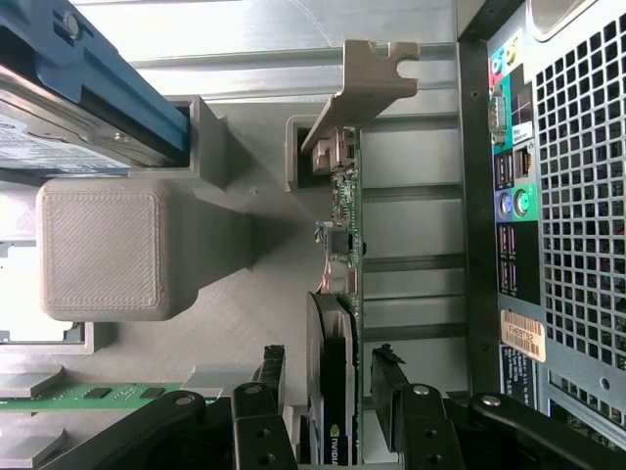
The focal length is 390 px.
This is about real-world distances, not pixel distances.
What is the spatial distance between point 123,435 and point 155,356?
0.15 m

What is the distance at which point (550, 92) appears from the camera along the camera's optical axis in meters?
0.15

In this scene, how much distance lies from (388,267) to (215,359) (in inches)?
4.35

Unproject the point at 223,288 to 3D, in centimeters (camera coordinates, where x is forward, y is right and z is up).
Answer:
(21.5, -5.0, -2.7)

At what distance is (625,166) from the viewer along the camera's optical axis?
0.12 meters

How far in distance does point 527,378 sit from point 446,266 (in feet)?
0.23

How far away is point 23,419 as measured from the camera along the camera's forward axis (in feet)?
0.71

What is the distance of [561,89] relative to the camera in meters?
0.14

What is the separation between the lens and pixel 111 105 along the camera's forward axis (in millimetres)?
112

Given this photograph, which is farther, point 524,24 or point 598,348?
point 524,24

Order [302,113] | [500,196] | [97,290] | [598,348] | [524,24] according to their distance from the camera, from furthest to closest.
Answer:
[302,113] > [500,196] > [524,24] > [598,348] > [97,290]

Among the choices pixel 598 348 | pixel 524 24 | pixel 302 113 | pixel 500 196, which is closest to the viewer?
pixel 598 348

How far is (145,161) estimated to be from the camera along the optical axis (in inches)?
6.57

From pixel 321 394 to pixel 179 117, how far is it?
0.420ft

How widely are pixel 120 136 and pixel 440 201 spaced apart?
164mm

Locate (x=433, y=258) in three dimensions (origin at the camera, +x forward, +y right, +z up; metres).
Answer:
(0.219, 0.069, -0.011)

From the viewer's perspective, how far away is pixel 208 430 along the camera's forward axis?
9.2 centimetres

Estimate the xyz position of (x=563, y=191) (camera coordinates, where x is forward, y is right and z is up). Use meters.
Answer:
(0.147, 0.097, 0.018)

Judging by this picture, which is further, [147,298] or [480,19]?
[480,19]

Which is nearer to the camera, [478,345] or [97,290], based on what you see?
[97,290]

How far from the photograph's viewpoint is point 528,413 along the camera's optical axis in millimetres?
91

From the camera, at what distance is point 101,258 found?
0.242 ft

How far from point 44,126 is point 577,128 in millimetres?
179
